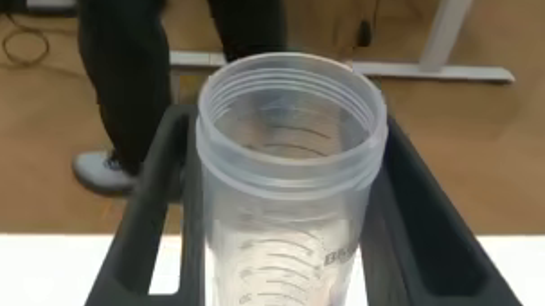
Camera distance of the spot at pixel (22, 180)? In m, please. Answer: 1.286 metres
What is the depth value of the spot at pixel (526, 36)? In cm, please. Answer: 215.5 centimetres
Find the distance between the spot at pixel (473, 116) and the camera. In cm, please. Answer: 174.7 centimetres
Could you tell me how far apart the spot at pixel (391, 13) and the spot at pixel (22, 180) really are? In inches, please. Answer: 56.2 inches
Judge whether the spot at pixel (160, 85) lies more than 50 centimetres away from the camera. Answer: Yes
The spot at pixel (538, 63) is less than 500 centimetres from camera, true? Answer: Yes
